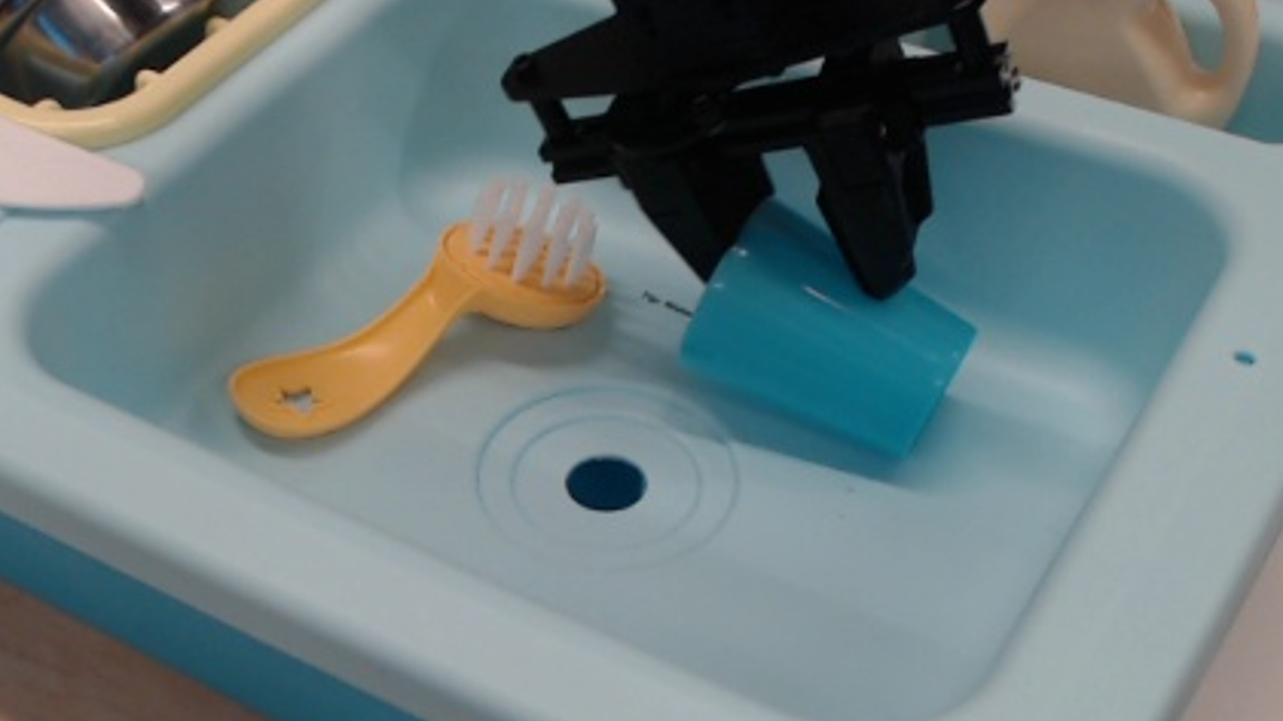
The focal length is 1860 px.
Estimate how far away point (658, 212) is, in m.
0.39
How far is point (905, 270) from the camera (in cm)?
38.5
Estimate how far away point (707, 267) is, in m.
0.40
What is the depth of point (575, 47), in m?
0.39
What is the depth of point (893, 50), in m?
0.36
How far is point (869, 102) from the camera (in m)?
0.36
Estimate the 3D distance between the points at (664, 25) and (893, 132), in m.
0.05
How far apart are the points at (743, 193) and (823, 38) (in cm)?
6.2
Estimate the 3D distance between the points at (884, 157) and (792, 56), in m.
0.03
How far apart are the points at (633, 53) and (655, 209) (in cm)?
3.4
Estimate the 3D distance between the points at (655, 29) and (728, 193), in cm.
5.6
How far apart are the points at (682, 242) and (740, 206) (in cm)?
2.0
